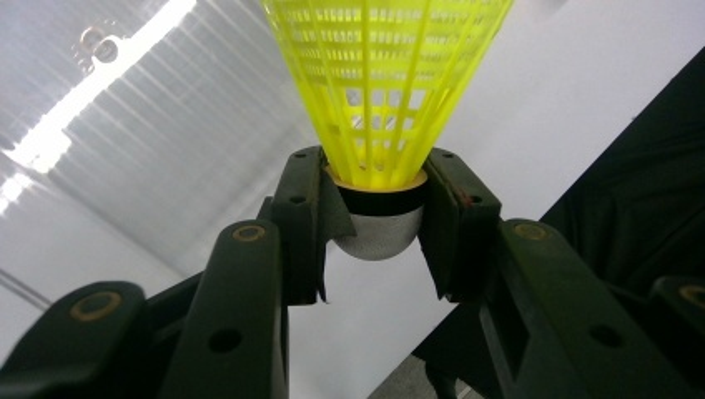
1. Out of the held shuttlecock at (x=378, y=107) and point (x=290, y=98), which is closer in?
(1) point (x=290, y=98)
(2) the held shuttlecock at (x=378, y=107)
2
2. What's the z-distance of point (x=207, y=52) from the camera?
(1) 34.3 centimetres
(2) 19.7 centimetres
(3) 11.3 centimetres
2
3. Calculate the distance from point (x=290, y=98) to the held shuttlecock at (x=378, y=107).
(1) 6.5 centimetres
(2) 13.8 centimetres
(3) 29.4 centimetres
2
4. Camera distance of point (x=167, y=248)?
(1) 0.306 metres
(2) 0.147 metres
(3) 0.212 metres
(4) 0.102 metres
3
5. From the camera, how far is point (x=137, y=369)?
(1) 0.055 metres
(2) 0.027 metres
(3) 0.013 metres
1
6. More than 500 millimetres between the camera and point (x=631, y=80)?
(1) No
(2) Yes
1
